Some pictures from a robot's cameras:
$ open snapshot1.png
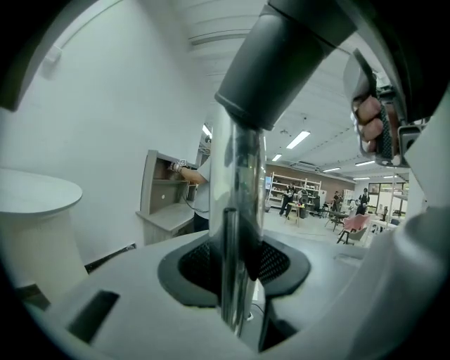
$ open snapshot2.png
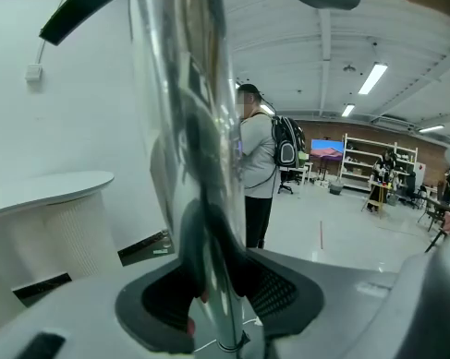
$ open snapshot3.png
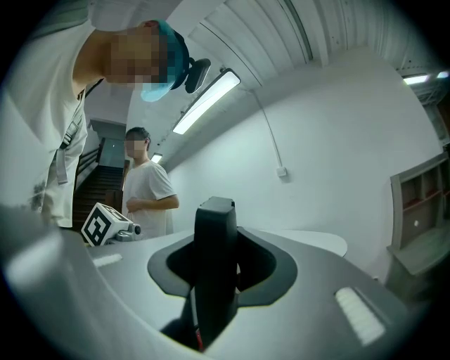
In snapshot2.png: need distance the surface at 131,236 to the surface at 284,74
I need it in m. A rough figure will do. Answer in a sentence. The direct distance between the surface at 131,236 and the surface at 284,74 works out to 3.7 metres.
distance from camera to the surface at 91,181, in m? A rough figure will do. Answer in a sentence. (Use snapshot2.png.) Relative to the camera, the surface at 91,181 sits at a depth of 0.4 metres.
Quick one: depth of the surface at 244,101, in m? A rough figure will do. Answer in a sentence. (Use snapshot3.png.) The surface at 244,101 lies at roughly 1.4 metres from the camera.
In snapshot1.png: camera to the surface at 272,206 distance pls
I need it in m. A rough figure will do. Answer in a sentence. As far as I can tell, the surface at 272,206 is 4.8 metres from the camera.
